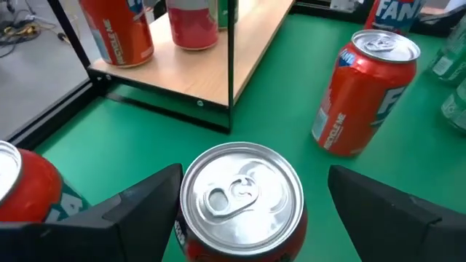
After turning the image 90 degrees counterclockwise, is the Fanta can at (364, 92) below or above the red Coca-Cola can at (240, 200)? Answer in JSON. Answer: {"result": "above"}
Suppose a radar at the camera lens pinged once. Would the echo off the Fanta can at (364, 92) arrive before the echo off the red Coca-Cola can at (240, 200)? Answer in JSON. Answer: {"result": "no"}
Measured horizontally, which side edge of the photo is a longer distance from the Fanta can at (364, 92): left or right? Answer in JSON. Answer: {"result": "left"}
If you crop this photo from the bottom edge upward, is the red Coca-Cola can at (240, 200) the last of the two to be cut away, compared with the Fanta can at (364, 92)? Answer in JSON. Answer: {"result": "no"}
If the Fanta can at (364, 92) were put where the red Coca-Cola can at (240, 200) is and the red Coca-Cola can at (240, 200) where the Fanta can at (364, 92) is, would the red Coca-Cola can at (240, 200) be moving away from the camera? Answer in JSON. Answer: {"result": "yes"}
